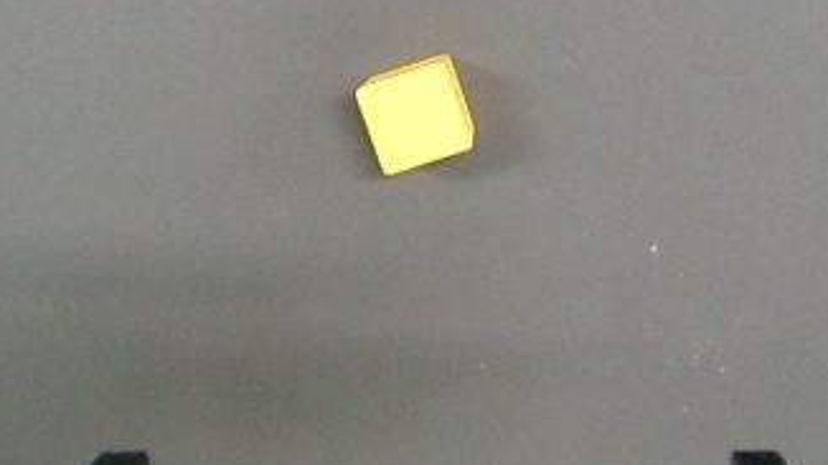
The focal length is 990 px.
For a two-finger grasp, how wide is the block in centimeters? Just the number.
5.7
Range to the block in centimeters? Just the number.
52.4
